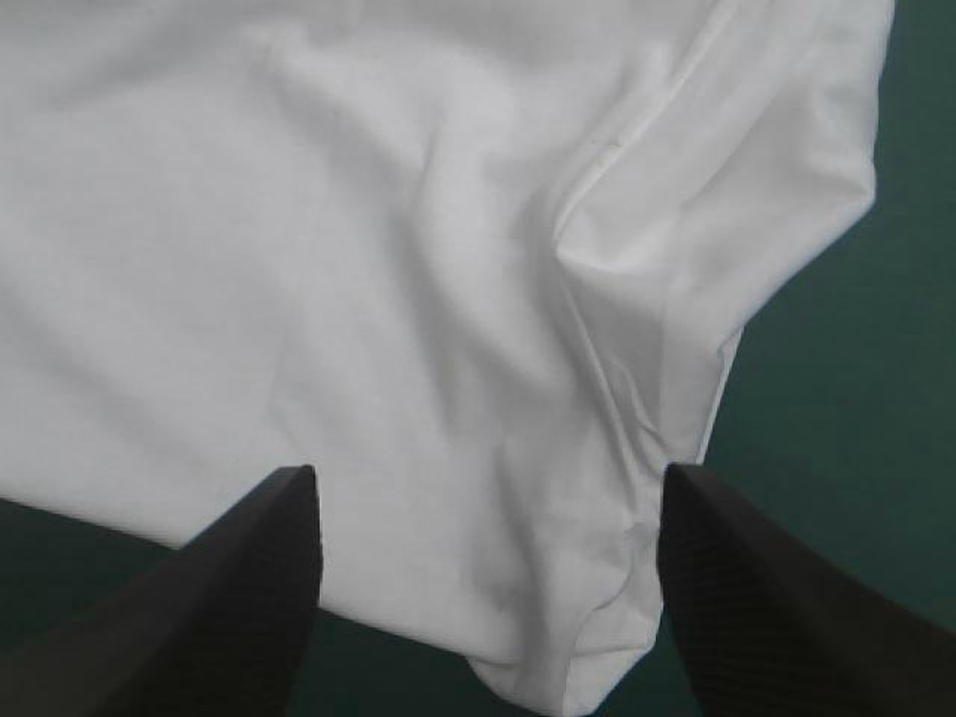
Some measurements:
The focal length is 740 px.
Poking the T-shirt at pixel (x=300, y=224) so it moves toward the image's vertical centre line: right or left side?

left

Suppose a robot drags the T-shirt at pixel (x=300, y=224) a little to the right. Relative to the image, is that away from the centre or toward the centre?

toward the centre

